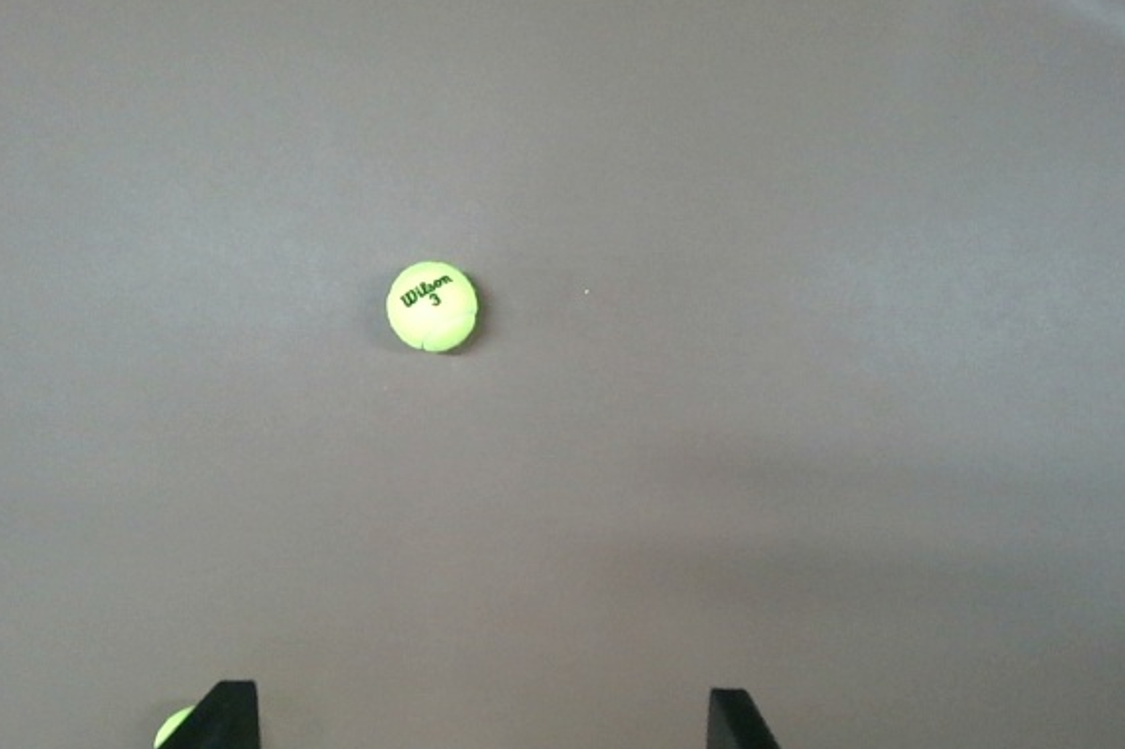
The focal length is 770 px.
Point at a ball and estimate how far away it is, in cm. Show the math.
Location: (432, 304)
Edges: (387, 307), (477, 307)
Size in pixels = 477 - 387 = 90 px
Real size ≈ 6.7 cm
Distance from the camera = focal length · real size / size in pixels = 770 · 6.7 / 90 = 57.3 cm
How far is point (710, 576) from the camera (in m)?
0.649
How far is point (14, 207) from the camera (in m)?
0.614
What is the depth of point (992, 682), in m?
0.659
